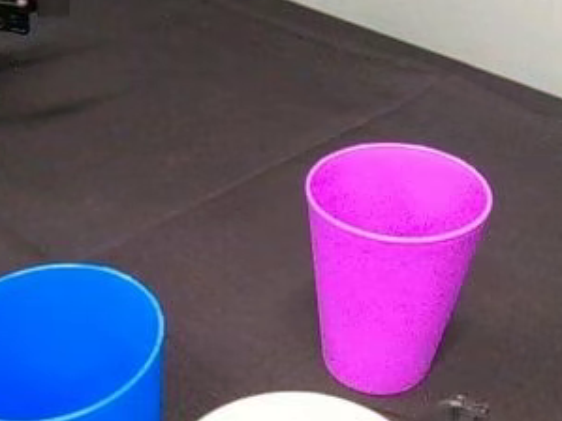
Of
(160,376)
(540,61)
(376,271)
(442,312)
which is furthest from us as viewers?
(540,61)

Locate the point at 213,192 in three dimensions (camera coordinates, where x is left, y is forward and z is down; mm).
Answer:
(38, 413, -9)

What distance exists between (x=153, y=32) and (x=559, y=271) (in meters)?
0.388

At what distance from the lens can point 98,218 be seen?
1.280ft

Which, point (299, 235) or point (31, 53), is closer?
point (299, 235)

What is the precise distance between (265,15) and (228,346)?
15.66 inches

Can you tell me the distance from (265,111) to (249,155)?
0.190 feet

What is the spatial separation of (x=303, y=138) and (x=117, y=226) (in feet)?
0.453

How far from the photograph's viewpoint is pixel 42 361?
0.233 m

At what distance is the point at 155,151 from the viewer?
45.1 cm

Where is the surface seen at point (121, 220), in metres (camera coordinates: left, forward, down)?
(0.084, 0.389, 0.006)

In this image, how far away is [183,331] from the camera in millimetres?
318

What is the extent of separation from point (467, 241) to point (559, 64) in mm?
626

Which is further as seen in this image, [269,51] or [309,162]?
[269,51]

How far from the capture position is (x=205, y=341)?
0.313 m

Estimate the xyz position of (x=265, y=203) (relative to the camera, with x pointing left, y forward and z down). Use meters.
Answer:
(0.008, 0.404, -0.003)

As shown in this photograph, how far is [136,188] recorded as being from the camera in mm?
416

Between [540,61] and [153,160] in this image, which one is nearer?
[153,160]

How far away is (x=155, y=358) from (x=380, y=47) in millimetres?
444

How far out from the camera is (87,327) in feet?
0.759

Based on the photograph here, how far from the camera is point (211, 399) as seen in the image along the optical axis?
0.937 ft

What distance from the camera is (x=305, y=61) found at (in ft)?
1.862

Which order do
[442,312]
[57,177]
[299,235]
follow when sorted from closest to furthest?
[442,312] < [299,235] < [57,177]
